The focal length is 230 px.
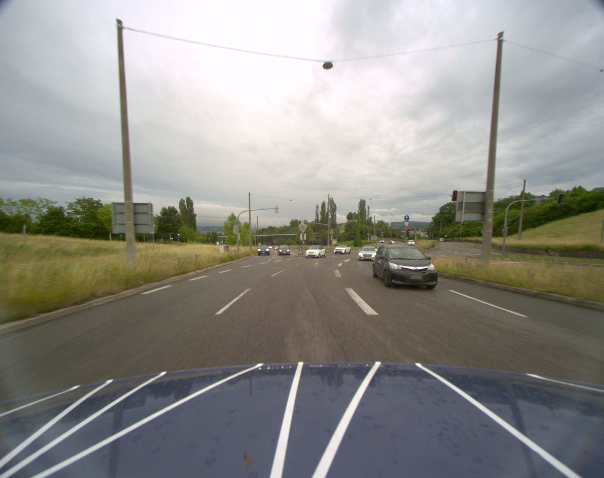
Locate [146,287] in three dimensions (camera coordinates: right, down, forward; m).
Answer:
(-6.08, 1.90, 8.82)

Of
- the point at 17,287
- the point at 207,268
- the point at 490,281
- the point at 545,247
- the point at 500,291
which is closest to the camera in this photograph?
the point at 17,287

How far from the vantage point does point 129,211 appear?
1109cm

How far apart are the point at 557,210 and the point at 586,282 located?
58625mm

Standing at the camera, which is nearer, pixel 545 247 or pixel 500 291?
pixel 500 291

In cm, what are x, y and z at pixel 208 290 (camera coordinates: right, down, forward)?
(-362, 197, 875)

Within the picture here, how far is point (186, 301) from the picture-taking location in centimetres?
695

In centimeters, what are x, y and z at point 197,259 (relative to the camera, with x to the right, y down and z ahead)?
(-738, 149, 1600)

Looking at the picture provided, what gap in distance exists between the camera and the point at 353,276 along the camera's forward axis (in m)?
12.0

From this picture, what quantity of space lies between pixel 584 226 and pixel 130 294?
5286 centimetres

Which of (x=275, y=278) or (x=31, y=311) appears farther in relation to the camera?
(x=275, y=278)

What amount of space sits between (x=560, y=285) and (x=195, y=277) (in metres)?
15.3

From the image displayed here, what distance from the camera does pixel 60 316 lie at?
5334mm

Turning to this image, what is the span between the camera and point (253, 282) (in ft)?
33.7

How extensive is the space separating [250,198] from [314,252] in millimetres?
19326

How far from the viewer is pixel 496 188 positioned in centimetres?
1161

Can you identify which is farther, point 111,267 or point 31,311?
point 111,267

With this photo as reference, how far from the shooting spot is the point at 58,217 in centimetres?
5201

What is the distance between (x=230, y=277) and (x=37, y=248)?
19.5 meters

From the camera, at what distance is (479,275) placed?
32.9 ft

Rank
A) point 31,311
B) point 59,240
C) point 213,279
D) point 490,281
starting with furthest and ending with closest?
point 59,240 > point 213,279 > point 490,281 > point 31,311

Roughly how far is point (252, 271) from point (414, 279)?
9640 millimetres

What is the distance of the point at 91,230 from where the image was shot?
5506 cm
